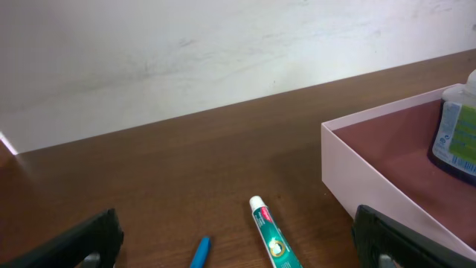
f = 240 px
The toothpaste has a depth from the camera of 25.2cm.
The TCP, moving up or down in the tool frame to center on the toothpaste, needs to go 13.5cm down.
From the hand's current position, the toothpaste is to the right.
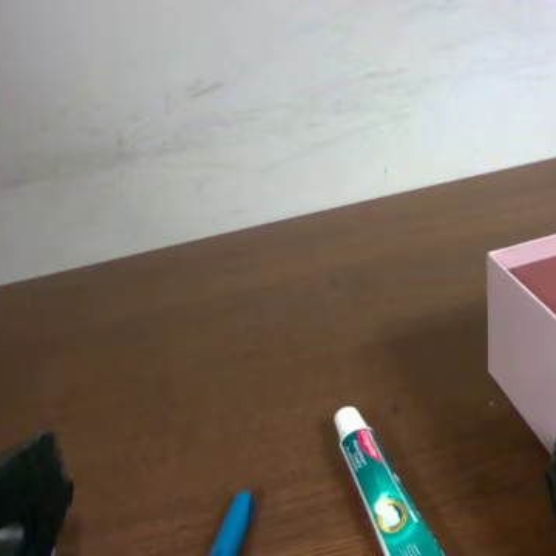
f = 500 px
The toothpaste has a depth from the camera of 24.3cm.
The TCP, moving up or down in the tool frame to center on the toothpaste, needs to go 13.5cm down.
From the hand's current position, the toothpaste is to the right.
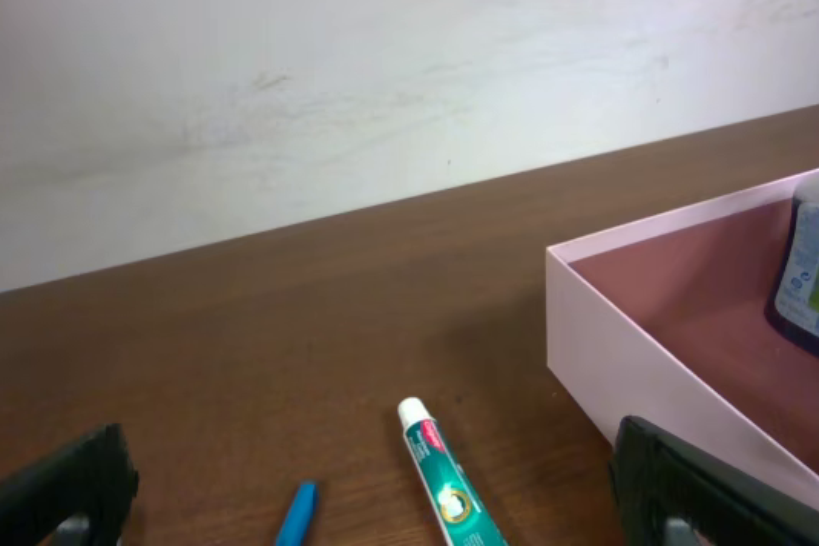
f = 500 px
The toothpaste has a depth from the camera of 24.3cm.
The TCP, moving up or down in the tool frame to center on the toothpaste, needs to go 13.6cm down.
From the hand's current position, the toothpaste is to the right.
